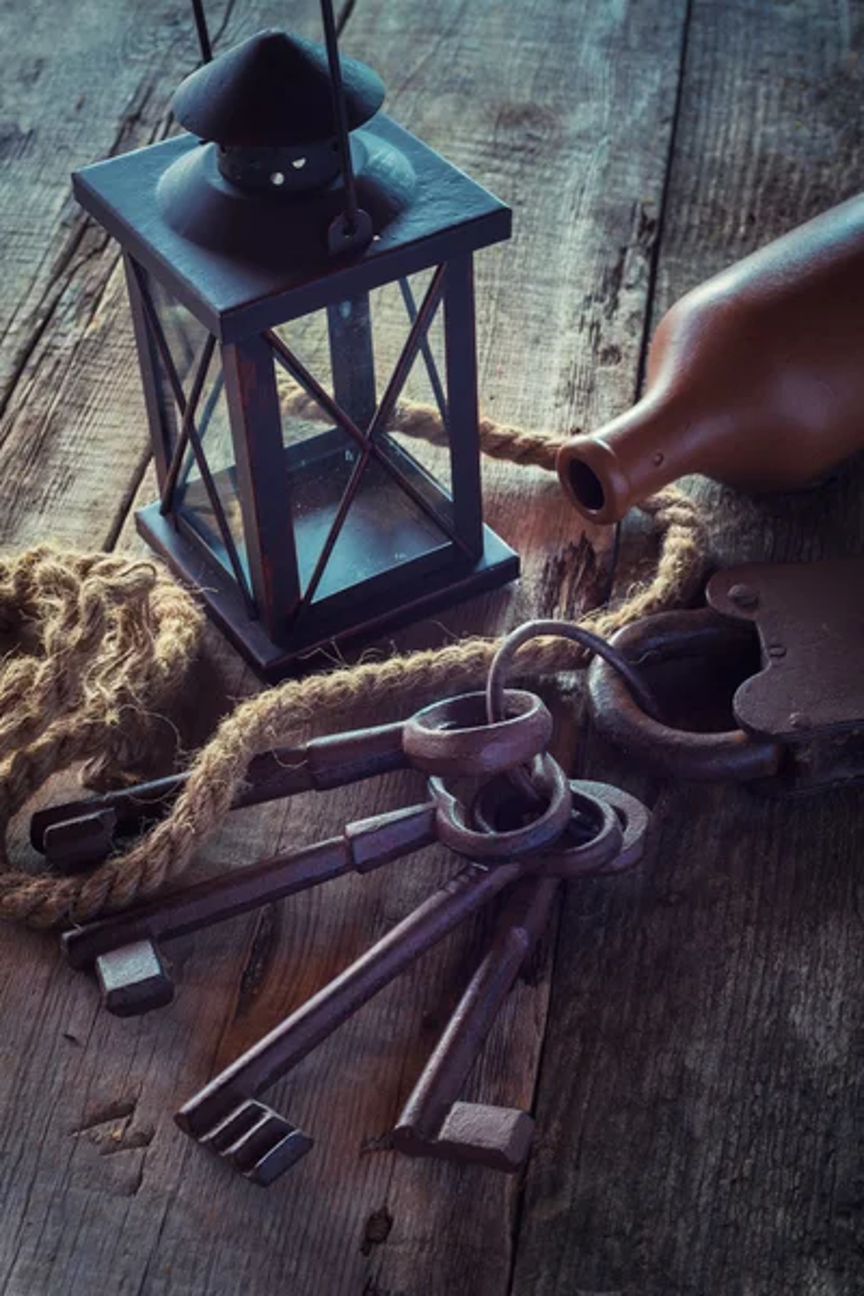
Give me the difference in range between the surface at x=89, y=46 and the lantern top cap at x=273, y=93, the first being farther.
Around 39.0 cm
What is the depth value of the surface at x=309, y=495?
Around 80.9 cm
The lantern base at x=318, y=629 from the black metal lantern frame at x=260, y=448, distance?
Around 8.0 cm
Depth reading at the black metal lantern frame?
Around 77.5 cm
